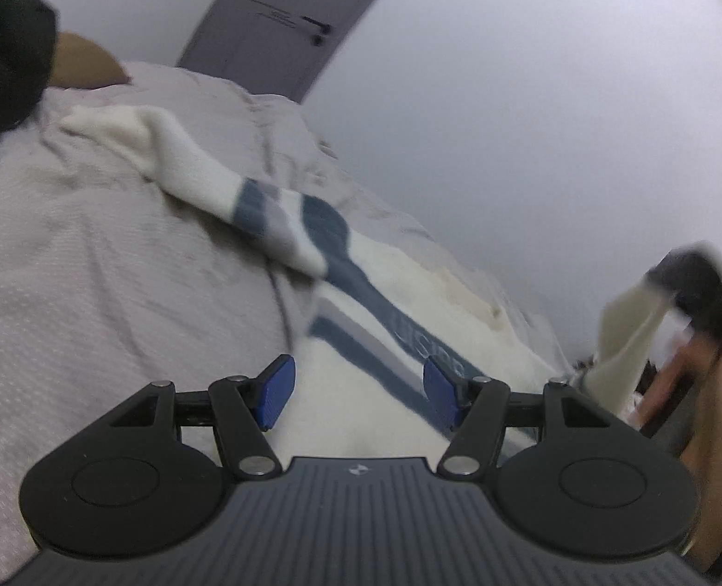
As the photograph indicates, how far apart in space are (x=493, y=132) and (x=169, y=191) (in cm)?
110.5

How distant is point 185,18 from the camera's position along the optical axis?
1122 mm

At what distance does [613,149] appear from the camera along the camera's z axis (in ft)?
2.943

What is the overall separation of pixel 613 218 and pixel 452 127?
2.238 feet

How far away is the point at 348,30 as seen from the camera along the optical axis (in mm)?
1107

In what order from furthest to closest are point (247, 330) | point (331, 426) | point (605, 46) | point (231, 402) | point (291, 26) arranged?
point (291, 26) > point (605, 46) > point (247, 330) > point (331, 426) > point (231, 402)

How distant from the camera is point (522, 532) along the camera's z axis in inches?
1.60

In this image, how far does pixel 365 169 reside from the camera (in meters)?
1.281

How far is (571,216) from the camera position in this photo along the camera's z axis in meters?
1.050

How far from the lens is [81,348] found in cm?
15.5

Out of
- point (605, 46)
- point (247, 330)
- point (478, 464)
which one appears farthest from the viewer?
point (605, 46)

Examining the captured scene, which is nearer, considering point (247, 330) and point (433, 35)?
point (247, 330)

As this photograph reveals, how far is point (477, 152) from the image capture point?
110.9 cm

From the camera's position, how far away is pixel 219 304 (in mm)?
269

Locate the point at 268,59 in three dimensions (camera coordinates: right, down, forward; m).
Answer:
(-0.416, -1.042, 1.255)

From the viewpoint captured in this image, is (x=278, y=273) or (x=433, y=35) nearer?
(x=278, y=273)

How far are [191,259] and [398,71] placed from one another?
1187 mm

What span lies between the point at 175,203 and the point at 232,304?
14.0 centimetres

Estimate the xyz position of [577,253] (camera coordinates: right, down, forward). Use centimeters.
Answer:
(79.1, -13.8, 108.0)

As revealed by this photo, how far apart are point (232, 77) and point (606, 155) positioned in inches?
64.22

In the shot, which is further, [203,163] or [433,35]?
[433,35]

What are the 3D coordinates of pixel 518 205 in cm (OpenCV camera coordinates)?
(56.1, -30.8, 111.6)

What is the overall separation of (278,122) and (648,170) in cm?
123.0
